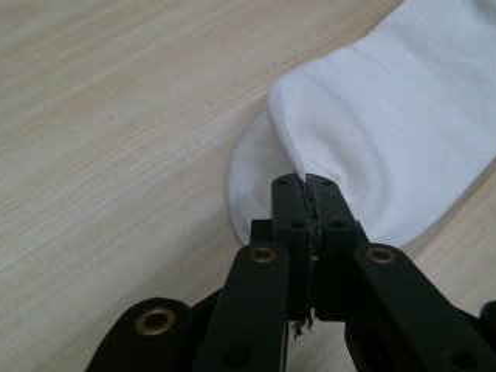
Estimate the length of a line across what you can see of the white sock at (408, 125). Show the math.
Real size ≈ 7.9 cm
Opposite edges: (338, 51), (466, 186)
Apparent size = √((466 - 338)² + (186 - 51)²) = 186 px
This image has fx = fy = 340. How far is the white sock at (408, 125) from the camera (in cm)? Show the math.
Depth = focal length · real size / apparent size = 340 · 7.9 / 186 = 14.4 cm
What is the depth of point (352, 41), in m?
0.18
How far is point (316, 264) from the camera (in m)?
0.08
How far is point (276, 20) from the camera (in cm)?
17.3
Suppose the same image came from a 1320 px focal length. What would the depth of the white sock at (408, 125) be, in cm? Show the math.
Depth = focal length · real size / apparent size = 1320 · 7.9 / 186 = 56.1 cm
